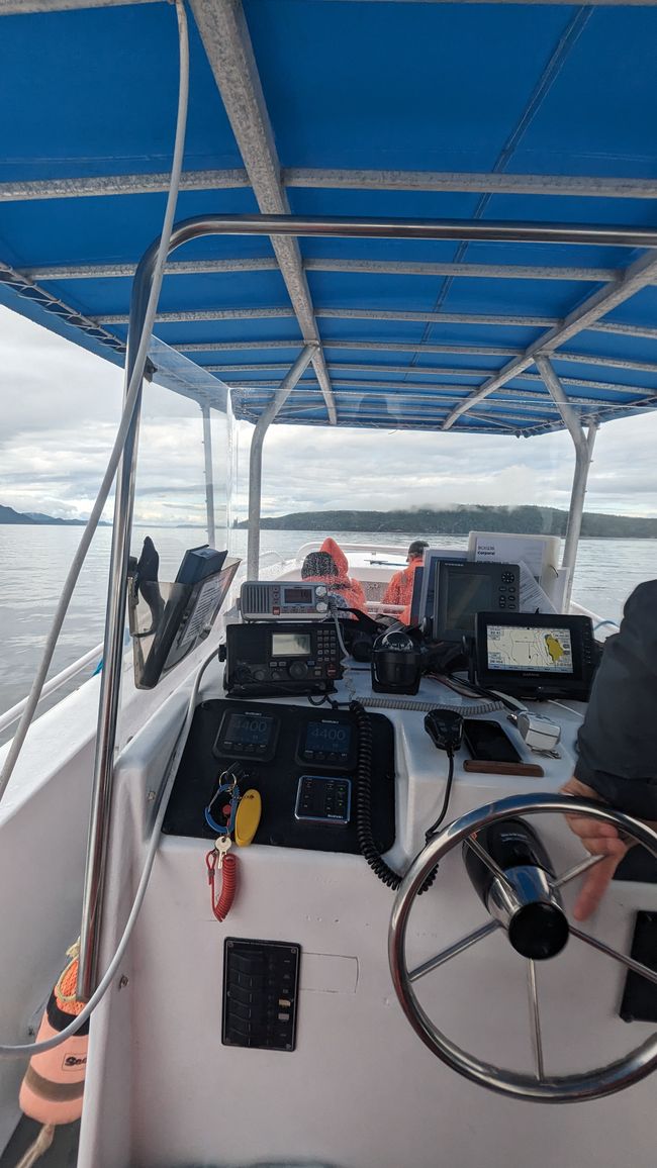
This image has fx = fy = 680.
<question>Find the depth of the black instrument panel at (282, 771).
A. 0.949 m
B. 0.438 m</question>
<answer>A.</answer>
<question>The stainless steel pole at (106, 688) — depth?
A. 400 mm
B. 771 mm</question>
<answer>B.</answer>
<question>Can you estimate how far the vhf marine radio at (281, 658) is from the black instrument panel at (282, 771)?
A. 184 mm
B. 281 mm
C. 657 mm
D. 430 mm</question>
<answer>A.</answer>
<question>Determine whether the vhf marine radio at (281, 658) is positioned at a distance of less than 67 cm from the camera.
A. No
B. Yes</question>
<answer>A.</answer>
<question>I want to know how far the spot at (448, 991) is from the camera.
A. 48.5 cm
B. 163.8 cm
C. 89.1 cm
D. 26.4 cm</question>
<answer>C.</answer>
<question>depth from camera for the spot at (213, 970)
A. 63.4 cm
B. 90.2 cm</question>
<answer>B.</answer>
